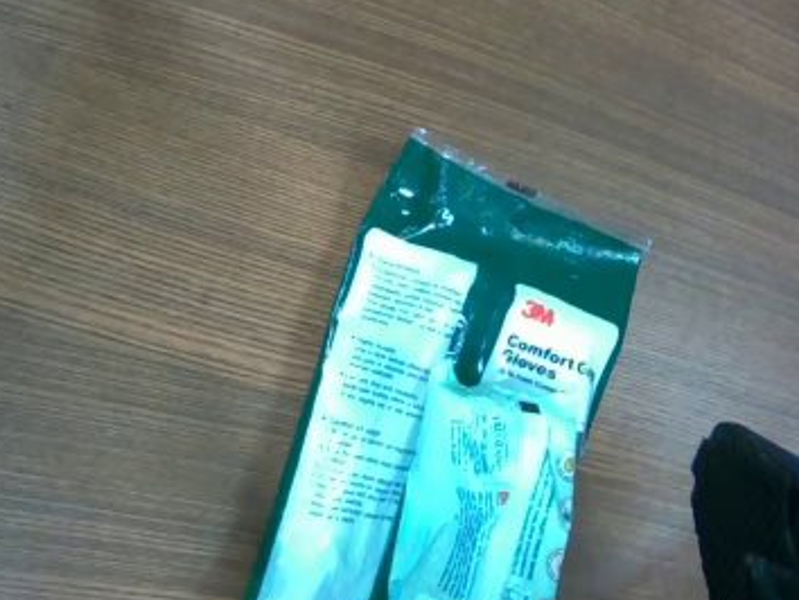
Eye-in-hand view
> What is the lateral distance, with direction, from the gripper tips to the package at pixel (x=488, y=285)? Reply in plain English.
It's 2.9 inches right.
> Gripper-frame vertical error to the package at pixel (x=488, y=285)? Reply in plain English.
Move 3.7 inches down.
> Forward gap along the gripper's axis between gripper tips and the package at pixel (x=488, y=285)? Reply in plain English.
That'd be 7.8 inches.
